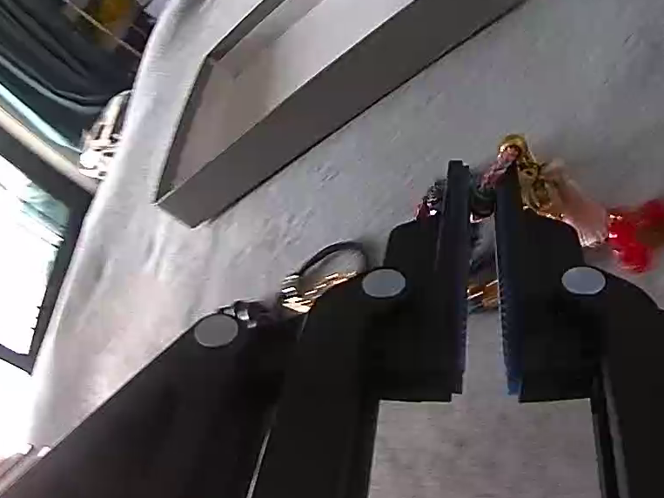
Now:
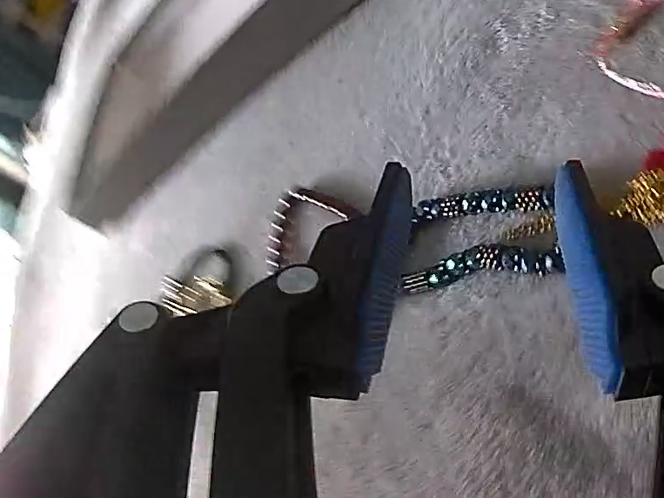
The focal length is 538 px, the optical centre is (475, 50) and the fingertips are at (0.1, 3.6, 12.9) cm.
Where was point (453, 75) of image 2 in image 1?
[627, 74]
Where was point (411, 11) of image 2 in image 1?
[571, 17]
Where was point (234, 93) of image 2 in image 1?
[372, 92]
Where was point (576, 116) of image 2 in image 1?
out of view
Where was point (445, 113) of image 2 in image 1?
[622, 108]
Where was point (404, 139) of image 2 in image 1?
[579, 133]
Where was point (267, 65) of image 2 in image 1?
[411, 65]
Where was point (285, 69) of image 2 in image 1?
[430, 69]
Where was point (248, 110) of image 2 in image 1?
[389, 107]
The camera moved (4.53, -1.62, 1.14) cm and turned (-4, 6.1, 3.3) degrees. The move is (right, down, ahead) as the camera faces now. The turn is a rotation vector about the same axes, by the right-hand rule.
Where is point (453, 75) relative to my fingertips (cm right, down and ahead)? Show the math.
In image 1: (627, 74)
Lens distortion: small
Corrected for the turn = (627, 74) rotated by (4, -6.1, -3.3) degrees = (567, 29)
Disparity in x = 567 - 453 = 114 px
Pixels from centre = 567 - 475 = 92 px
Depth = (focal length × move right - pixels from centre × move ahead) / disparity = (538 × 4.53 - 92 × 1.14) / 114 = (2437.14 - 104.88) / 114 = 2332.26 / 114 = 20.5 cm
Right of the camera = (x - centre x) × depth / focal length = (453 - 475) × 20.5 / 538 = -0.8 cm
Down from the camera = (y - centre y) × depth / focal length = (75 - 50) × 20.5 / 538 = 1.0 cm
From the fingertips = (right, down, depth) - fingertips = (-0.8, 1.0, 20.5) - (0.1, 3.6, 12.9) = (-0.9, -2.6, 7.6) cm
Between the fingers? no
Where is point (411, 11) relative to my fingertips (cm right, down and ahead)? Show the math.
In image 1: (571, 17)
Lens distortion: small
Corrected for the turn = (571, 17) rotated by (4, -6.1, -3.3) degrees = (510, -24)
Disparity in x = 510 - 411 = 99 px
Pixels from centre = 510 - 475 = 35 px
Depth = (focal length × move right - pixels from centre × move ahead) / disparity = (538 × 4.53 - 35 × 1.14) / 99 = (2437.14 - 39.9) / 99 = 2397.24 / 99 = 24.2 cm
Right of the camera = (x - centre x) × depth / focal length = (411 - 475) × 24.2 / 538 = -2.9 cm
Down from the camera = (y - centre y) × depth / focal length = (11 - 50) × 24.2 / 538 = -1.8 cm
From the fingertips = (right, down, depth) - fingertips = (-2.9, -1.8, 24.2) - (0.1, 3.6, 12.9) = (-3.0, -5.4, 11.3) cm
Between the fingers? no
